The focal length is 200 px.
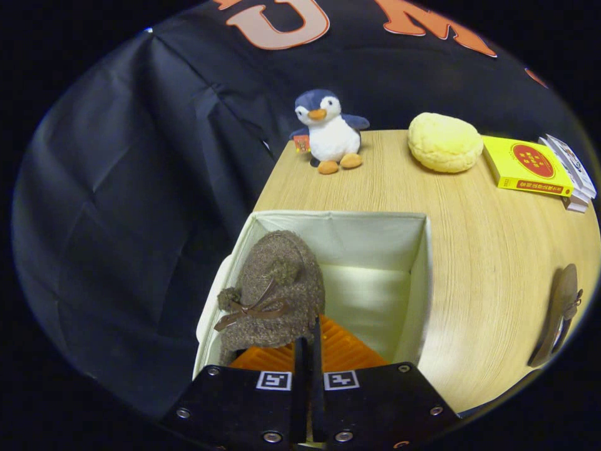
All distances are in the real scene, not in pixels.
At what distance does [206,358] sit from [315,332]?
14.0cm

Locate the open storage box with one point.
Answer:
[419,275]

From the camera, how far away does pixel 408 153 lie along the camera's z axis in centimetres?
43.2

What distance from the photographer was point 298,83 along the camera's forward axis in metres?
0.55

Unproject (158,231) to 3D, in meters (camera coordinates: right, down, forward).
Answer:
(-0.491, 0.018, 0.586)

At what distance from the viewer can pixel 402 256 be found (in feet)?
0.77

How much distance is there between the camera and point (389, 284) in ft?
0.90

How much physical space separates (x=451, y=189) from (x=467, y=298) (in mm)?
248

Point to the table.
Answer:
(491, 250)

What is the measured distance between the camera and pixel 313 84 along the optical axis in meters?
0.53

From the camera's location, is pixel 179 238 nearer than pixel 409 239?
No

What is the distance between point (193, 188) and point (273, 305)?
78.5 cm

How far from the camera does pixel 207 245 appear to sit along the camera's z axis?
78.4cm

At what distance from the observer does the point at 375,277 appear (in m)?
0.29

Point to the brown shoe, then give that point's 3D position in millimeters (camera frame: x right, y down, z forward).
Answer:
(275, 291), at (-17, 50, 130)

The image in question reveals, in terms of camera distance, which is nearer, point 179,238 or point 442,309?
point 442,309

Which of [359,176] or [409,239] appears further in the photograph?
[359,176]

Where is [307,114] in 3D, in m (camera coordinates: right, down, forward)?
(0.013, -0.272, 0.382)

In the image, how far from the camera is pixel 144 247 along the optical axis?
1.753 feet

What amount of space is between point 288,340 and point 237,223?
89.1 cm
